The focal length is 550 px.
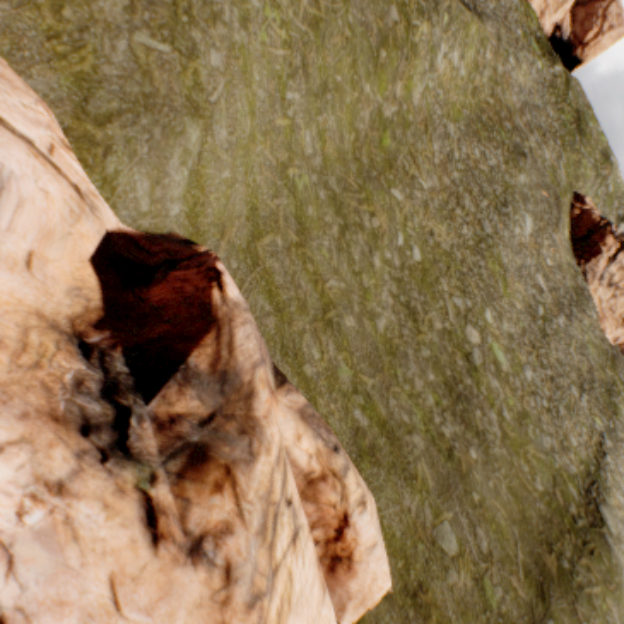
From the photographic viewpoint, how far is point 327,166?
24823 mm

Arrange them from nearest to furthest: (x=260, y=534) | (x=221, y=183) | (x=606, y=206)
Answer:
1. (x=260, y=534)
2. (x=221, y=183)
3. (x=606, y=206)

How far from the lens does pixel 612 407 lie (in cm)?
4191

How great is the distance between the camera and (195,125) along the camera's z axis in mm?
16441

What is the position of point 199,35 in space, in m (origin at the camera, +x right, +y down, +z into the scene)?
(-3.42, -8.57, 17.00)

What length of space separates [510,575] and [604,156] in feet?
215

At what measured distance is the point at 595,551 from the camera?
27344mm

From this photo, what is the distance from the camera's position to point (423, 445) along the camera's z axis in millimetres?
22341

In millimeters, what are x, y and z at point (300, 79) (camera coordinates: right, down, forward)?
(-422, -9805, 22947)

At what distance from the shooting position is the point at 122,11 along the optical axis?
15.2 m

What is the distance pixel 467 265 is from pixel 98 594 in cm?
2933

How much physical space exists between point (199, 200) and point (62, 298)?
6.17m

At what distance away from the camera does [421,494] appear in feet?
67.4

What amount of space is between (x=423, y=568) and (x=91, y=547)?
1332cm

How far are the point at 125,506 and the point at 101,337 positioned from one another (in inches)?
146

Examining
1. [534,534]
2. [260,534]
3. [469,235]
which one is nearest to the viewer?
[260,534]

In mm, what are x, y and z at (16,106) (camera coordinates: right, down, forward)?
(-6076, -4259, 11658)

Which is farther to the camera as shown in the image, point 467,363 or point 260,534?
point 467,363

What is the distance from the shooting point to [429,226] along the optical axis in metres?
32.0

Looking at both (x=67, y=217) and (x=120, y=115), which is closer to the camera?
(x=67, y=217)

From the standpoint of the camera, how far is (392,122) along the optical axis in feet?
101

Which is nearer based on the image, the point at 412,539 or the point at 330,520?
the point at 330,520

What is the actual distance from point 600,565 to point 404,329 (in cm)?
1565
